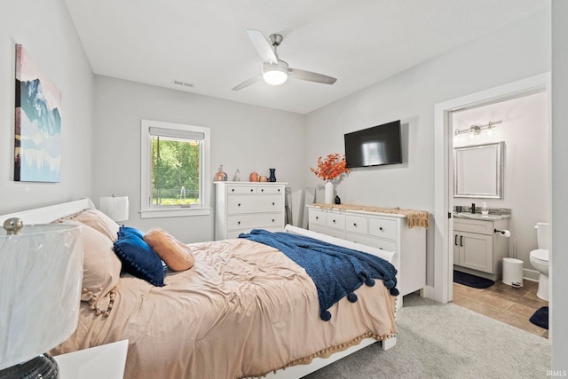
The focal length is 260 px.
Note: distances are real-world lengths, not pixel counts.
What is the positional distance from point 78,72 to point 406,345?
3.81 meters

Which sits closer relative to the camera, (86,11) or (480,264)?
(86,11)

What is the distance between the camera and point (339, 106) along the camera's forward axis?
4.25 m

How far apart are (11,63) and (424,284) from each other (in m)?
3.81

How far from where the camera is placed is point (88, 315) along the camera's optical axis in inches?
43.8

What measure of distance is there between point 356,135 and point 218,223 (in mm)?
2476

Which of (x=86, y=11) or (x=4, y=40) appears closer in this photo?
(x=4, y=40)

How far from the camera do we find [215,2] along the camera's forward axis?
204 centimetres

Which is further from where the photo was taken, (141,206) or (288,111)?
(288,111)

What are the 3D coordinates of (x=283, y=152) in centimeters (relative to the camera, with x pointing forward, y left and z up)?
(485, 1, 70)

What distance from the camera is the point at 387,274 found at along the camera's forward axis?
188 cm

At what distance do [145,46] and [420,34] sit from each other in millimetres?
2749

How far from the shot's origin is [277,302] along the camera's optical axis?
1464mm

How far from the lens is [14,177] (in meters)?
1.24

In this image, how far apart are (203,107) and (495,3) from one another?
3561 millimetres

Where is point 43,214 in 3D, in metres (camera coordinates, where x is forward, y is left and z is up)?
(1.39, 1.29, -0.13)

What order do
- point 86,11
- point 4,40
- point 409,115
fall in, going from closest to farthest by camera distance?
1. point 4,40
2. point 86,11
3. point 409,115

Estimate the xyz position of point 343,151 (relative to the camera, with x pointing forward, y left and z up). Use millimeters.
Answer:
(4164, -968, 617)

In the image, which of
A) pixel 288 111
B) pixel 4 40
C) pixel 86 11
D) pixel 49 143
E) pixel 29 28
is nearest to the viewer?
pixel 4 40

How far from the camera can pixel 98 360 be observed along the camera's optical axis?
2.75 feet

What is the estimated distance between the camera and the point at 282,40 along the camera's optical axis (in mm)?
2549

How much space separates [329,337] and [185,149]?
11.1ft

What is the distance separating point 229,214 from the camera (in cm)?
384
